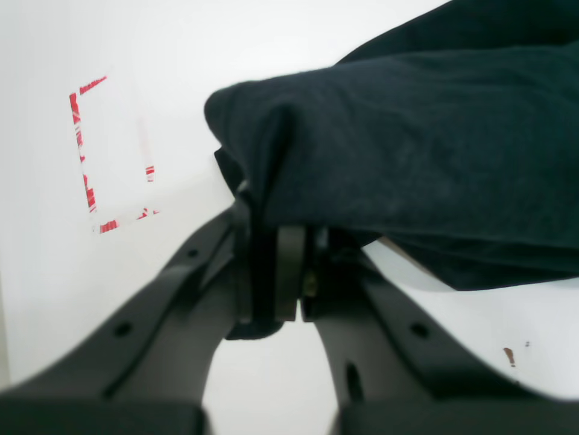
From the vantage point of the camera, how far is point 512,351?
193 millimetres

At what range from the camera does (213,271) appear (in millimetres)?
81

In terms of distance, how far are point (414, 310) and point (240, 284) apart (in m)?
0.05

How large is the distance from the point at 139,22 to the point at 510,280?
375 mm

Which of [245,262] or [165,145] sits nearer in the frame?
[245,262]

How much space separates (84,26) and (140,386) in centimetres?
42.0

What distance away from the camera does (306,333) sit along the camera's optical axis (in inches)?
9.08

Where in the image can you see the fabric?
[456,150]

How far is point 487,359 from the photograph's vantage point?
0.20 m

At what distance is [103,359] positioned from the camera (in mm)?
53

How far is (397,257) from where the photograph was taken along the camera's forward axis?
214 millimetres

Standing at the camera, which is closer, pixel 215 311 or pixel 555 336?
pixel 215 311

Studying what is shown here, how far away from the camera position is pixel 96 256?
30.4cm

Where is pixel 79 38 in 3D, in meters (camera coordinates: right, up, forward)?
(-0.226, 0.193, 0.343)

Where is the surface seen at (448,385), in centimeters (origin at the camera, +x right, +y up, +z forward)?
(2.4, -2.6, 5.1)

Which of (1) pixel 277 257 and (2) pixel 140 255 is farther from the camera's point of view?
(2) pixel 140 255

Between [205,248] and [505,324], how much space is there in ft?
0.63

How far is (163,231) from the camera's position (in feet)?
0.92
